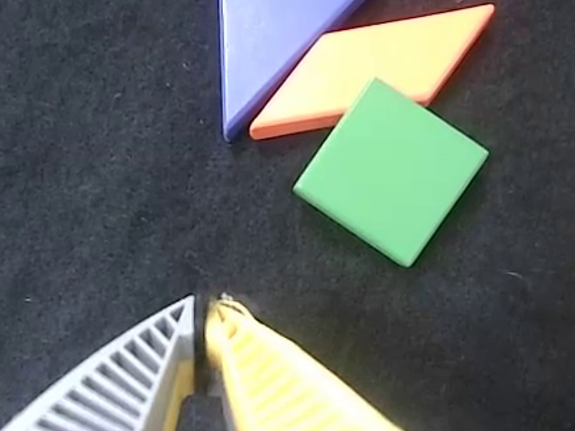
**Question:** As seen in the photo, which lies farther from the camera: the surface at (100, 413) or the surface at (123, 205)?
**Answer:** I think the surface at (123, 205).

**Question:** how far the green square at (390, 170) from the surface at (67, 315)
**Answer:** I'd say 92 millimetres.

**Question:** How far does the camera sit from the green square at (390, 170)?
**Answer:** It's about 150 millimetres away.

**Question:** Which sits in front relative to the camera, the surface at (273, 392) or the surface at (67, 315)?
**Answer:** The surface at (273, 392) is closer.

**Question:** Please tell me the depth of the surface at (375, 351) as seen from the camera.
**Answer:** Maybe 153 millimetres.

